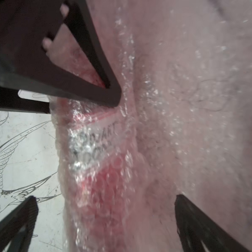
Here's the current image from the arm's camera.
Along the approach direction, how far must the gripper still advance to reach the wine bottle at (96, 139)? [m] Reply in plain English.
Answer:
For the fingertips to be even with the wine bottle at (96, 139), the arm must advance 0.027 meters.
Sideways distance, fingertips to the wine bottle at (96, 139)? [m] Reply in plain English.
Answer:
To be in line with the wine bottle at (96, 139), the fingertips should slide 0.007 meters to the left.
